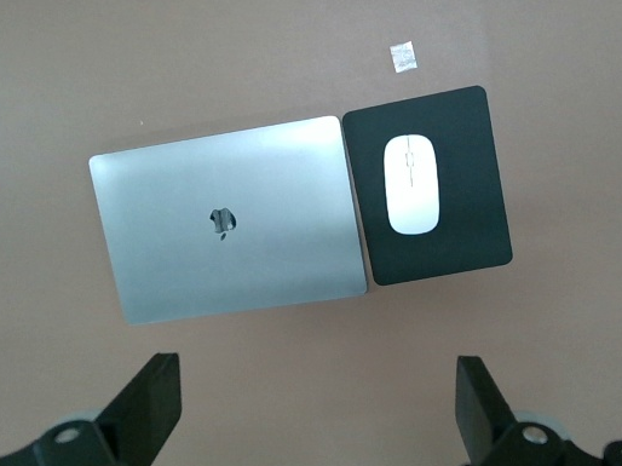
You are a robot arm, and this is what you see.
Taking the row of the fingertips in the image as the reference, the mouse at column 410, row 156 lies above it.
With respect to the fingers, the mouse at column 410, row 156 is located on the right.
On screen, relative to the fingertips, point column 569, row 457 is lower.
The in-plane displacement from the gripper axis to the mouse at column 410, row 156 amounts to 80 mm to the right and 66 mm up.
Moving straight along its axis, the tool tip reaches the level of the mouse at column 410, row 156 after 377 mm.
